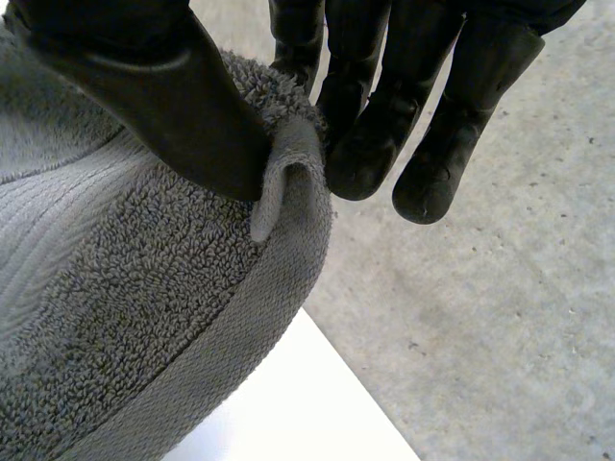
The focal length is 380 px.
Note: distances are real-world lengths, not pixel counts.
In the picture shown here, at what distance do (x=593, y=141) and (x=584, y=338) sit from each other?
0.776 feet

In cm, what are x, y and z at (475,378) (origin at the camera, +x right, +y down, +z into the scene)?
(23.5, 20.8, 51.6)

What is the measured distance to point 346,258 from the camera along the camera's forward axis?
1.920ft

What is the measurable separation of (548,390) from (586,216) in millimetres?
225

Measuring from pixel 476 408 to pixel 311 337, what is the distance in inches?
9.76

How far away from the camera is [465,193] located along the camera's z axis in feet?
1.650

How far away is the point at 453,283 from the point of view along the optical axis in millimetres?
519

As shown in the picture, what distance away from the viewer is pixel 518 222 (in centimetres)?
47.8

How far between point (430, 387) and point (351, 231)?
0.830ft

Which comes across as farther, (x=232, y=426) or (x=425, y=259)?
(x=425, y=259)

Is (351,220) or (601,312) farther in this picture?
(351,220)

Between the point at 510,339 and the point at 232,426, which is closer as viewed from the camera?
the point at 232,426

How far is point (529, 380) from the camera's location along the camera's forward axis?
486 millimetres

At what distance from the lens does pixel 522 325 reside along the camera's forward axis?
0.485 m

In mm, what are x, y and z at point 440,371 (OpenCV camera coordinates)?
(194, 205, 535)

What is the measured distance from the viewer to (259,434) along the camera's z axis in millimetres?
390

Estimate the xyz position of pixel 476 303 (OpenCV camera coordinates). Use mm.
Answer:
(232, 102, 508)

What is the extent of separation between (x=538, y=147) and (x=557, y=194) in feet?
0.204

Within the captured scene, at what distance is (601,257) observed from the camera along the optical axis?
1.455 feet

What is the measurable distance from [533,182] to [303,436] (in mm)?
413

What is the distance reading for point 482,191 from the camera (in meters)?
0.493
